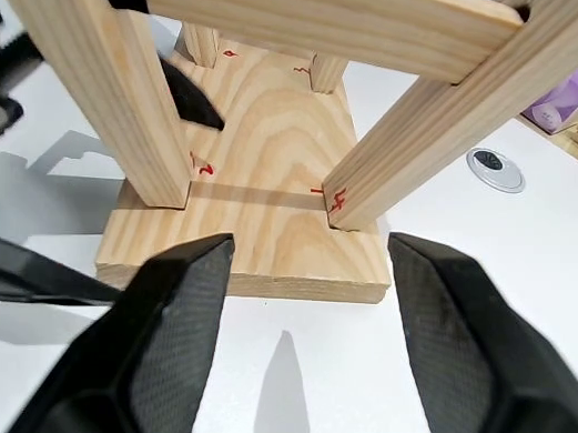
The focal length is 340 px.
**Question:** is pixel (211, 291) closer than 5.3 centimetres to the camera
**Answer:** No

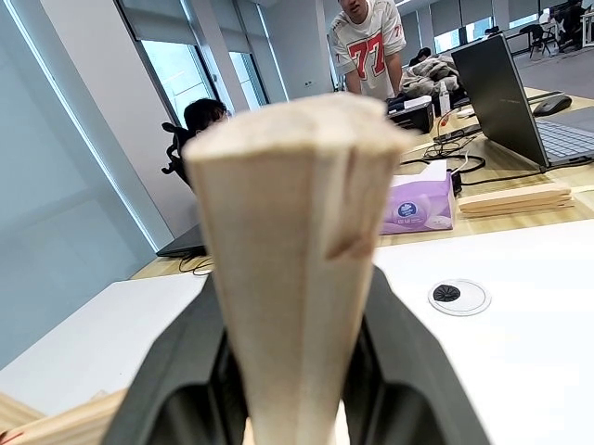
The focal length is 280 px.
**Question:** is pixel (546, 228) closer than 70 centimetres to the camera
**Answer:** Yes

